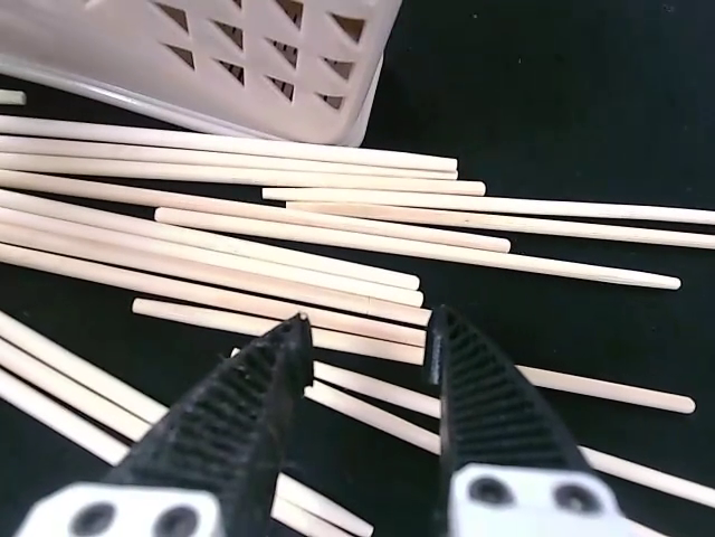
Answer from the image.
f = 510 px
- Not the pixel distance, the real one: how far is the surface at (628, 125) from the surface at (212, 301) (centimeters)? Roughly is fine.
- 19 cm
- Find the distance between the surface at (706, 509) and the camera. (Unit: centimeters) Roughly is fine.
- 17 cm
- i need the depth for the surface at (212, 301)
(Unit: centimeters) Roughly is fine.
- 16 cm
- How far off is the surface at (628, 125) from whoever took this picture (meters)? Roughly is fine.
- 0.22 m
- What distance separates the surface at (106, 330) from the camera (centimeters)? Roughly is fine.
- 16 cm
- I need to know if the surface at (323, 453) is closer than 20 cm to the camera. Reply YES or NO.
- YES
